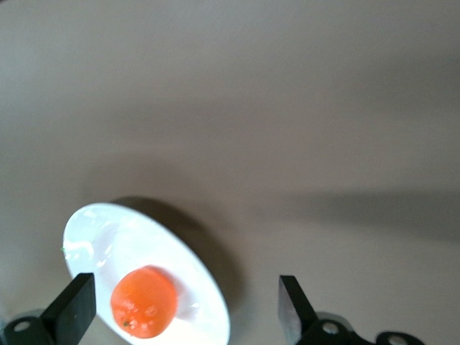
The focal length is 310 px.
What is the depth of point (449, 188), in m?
0.197
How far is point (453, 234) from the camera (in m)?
0.207
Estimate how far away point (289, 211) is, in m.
0.257
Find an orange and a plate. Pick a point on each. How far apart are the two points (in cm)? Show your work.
Orange: at (144, 301), depth ≈ 33.1 cm
Plate: at (104, 232), depth ≈ 35.8 cm
Gap across the image ≈ 8.6 cm
Depth gap = 35.8 − 33.1 = 2.7 cm
Straight-line distance = √(gap across the image² + depth gap²) = √(8.6² + 2.7²) = 9.0 cm
